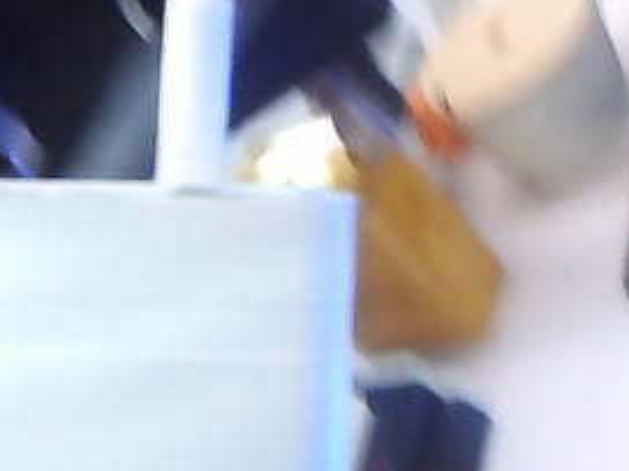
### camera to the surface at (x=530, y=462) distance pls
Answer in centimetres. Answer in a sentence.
Seen from the camera, the surface at (x=530, y=462) lies at a depth of 50.2 cm.

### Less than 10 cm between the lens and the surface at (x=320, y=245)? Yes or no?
yes

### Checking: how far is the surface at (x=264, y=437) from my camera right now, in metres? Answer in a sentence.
The surface at (x=264, y=437) sits 0.078 m from the camera.

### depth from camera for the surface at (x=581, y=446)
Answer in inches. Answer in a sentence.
The surface at (x=581, y=446) is at a depth of 19.3 in.

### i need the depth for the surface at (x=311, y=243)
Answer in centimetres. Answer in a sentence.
The camera is separated from the surface at (x=311, y=243) by 7.8 cm.

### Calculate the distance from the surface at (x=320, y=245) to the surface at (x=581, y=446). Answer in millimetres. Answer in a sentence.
The segment joining the surface at (x=320, y=245) and the surface at (x=581, y=446) has a length of 439 mm.

